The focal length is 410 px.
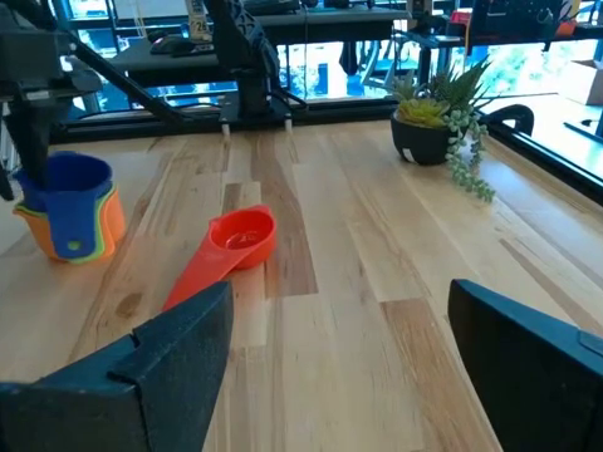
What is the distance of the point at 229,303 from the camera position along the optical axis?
0.10 meters

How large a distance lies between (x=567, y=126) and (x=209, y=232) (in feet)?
12.02

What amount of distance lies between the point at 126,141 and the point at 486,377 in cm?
71.5

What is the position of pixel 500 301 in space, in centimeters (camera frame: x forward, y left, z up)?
(8.9, -4.4, -1.7)

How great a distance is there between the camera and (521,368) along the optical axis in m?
0.07

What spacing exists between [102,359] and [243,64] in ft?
2.11

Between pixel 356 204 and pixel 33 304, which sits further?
pixel 356 204

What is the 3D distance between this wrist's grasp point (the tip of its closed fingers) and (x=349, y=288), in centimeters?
23.1

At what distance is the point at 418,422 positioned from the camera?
23.1 centimetres

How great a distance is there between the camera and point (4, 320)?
0.32m

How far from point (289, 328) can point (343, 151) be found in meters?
0.36

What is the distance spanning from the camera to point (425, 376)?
0.26 m

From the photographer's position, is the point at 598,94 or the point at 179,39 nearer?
the point at 179,39

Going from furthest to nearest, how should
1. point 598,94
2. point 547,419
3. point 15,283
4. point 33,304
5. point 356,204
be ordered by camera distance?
point 598,94
point 356,204
point 15,283
point 33,304
point 547,419

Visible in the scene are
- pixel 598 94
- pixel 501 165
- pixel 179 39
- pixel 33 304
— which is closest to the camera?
pixel 33 304

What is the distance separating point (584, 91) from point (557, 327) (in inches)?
162.48

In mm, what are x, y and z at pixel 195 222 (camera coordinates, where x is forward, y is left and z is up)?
(442, 114, 3)

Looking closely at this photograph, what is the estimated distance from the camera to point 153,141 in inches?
27.02

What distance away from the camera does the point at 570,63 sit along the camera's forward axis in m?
3.34

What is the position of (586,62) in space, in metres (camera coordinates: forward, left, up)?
(3.267, -2.318, 1.336)

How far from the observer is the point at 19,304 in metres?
0.34

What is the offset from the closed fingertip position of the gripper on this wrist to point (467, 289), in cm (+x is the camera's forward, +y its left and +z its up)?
(-1.3, -2.8, 0.4)

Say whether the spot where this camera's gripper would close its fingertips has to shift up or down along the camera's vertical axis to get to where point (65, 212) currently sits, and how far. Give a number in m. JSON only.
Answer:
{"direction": "up", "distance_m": 0.030}

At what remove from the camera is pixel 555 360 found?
2.60 inches

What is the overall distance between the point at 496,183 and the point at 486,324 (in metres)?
0.46

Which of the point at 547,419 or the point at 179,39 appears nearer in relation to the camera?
the point at 547,419

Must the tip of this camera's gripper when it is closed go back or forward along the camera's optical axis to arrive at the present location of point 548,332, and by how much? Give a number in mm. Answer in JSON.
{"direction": "back", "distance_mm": 36}
